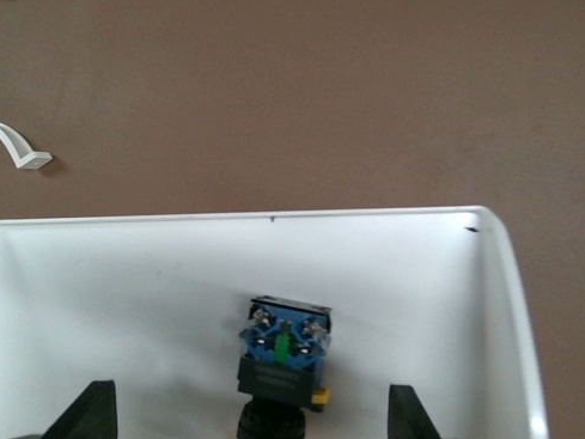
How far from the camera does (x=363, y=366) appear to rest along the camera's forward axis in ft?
0.714

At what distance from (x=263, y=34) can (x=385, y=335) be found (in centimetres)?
33.2

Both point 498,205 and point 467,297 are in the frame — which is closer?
point 467,297

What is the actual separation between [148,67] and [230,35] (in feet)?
0.290

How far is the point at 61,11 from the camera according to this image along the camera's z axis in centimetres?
47.9

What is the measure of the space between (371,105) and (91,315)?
300 mm

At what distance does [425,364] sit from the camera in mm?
213

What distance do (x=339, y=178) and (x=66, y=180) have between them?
0.917ft

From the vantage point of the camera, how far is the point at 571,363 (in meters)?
0.392

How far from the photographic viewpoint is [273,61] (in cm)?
44.1

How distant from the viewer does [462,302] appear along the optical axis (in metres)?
0.207

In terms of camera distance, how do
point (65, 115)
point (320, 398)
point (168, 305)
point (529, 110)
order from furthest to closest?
point (65, 115), point (529, 110), point (168, 305), point (320, 398)

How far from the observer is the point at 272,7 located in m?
0.443

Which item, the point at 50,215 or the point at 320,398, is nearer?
the point at 320,398

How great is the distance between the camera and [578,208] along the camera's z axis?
395 millimetres

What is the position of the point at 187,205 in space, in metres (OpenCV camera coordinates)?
(-0.103, -0.014, 0.451)

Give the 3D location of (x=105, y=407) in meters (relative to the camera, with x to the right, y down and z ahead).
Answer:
(-0.058, 0.059, 0.142)

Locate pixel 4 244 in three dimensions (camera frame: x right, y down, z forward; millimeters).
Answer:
(-150, 13, 237)

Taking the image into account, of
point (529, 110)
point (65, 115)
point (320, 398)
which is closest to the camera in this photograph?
point (320, 398)

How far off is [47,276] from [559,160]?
39.9 centimetres

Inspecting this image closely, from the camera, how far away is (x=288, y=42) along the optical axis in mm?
439

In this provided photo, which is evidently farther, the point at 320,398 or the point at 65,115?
the point at 65,115

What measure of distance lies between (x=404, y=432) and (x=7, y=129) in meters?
0.499
